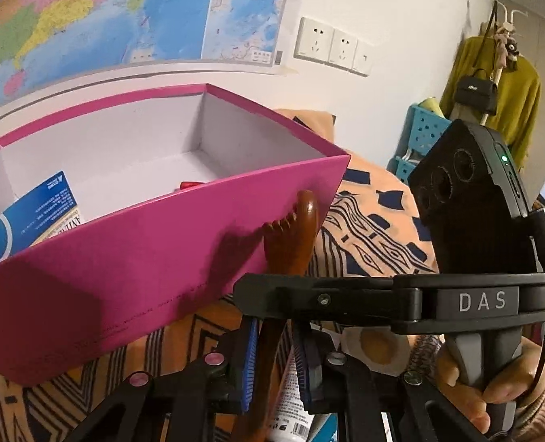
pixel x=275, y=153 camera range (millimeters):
237
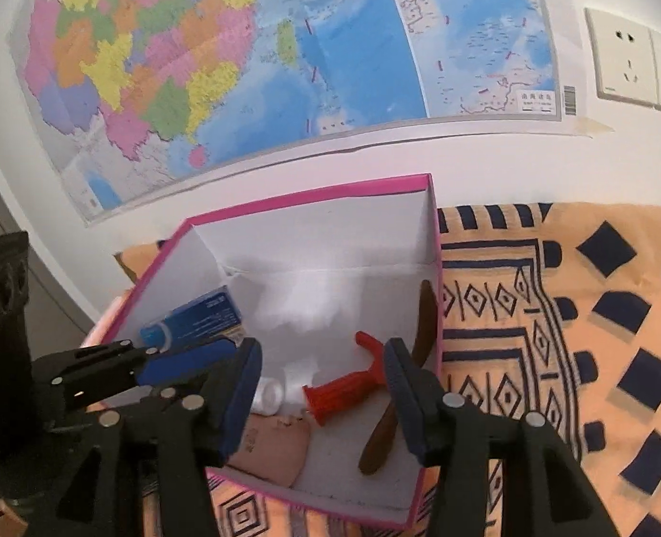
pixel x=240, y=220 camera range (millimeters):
315
